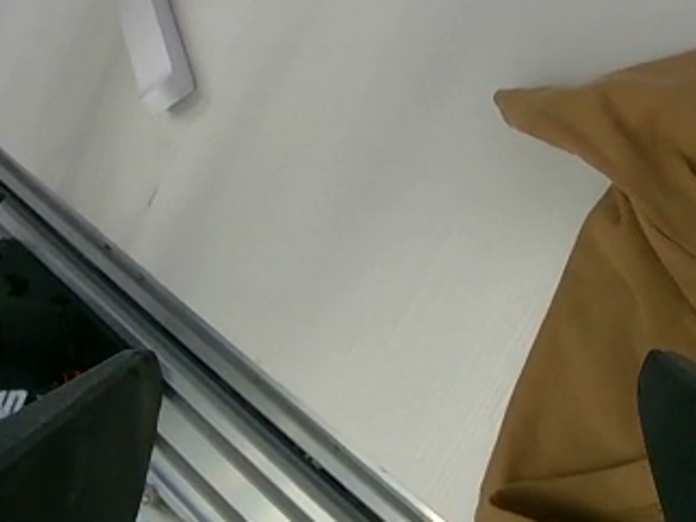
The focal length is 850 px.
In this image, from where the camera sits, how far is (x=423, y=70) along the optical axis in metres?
0.452

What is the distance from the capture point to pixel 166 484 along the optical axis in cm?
52.9

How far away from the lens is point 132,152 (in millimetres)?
584

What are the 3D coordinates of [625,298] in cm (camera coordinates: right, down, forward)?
(12.0, 1.6, 35.6)

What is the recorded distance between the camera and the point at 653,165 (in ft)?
1.081

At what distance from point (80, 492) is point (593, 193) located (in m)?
0.319

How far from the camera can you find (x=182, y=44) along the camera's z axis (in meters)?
0.557

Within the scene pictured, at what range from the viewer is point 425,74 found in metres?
0.451

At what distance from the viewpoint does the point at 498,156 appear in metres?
0.420

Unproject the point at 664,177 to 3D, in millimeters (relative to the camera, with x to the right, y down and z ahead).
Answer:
(126, -33, 327)

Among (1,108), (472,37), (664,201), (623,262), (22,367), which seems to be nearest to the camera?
(664,201)

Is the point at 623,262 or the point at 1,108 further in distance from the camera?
the point at 1,108

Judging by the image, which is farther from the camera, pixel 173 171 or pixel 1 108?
pixel 1 108

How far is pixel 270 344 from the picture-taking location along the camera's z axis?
1.623 feet

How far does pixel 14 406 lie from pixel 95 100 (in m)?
0.230

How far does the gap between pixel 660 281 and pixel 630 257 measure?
0.016 metres

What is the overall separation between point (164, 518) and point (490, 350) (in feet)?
0.800

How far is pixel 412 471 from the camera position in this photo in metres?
0.430

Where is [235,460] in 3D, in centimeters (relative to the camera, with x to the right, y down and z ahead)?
(-6.5, 11.7, 50.3)

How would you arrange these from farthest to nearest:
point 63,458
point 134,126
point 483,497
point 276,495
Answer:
point 134,126, point 276,495, point 483,497, point 63,458

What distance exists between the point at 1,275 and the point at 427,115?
0.356 meters

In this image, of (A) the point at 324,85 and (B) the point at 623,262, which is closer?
(B) the point at 623,262

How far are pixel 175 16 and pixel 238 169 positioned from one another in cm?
12.6
